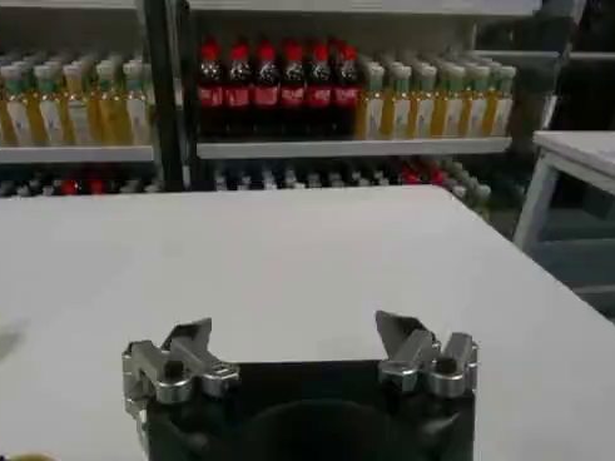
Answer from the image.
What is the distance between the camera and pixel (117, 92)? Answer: 1036 mm
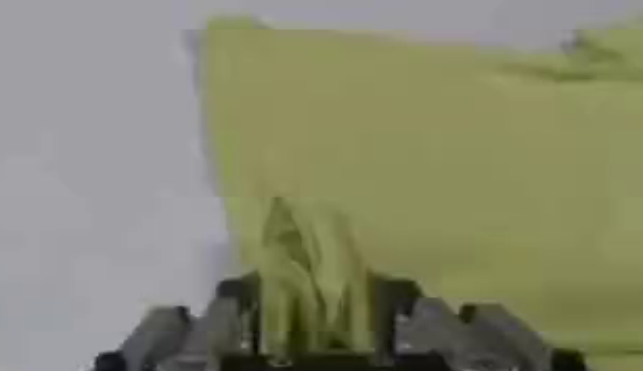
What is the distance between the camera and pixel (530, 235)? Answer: 322 mm
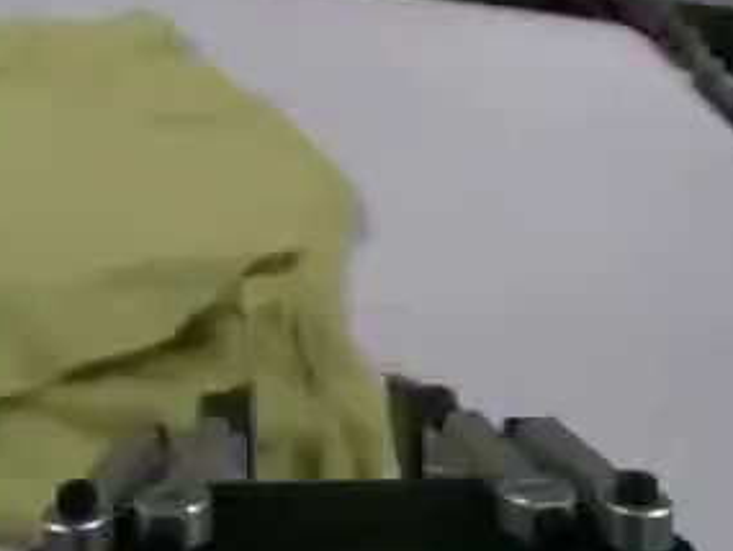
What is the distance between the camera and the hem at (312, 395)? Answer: 296 mm
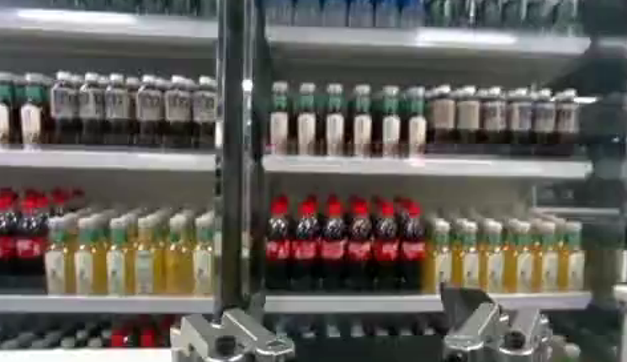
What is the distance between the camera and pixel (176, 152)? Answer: 1157 mm
